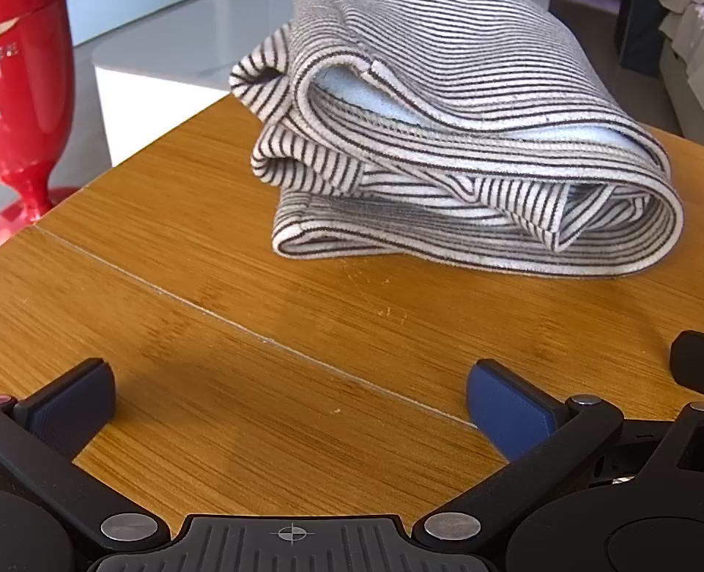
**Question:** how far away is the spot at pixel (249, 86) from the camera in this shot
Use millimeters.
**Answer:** 170 mm

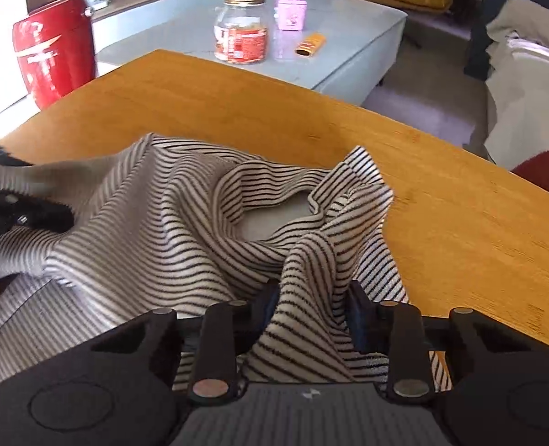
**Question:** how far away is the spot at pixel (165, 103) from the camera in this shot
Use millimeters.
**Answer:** 319 mm

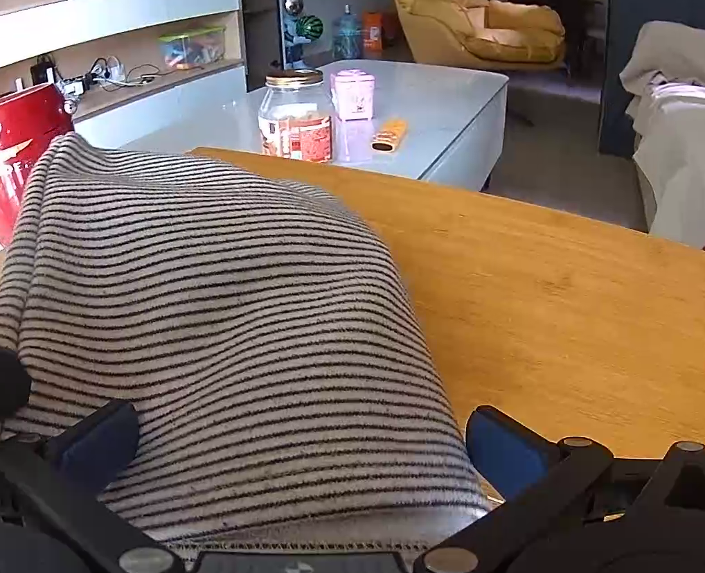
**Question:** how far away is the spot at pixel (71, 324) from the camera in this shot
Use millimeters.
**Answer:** 142 mm

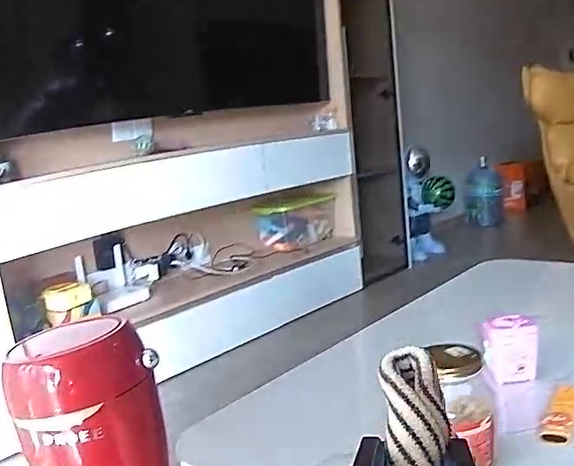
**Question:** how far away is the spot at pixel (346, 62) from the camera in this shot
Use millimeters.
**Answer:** 2983 mm

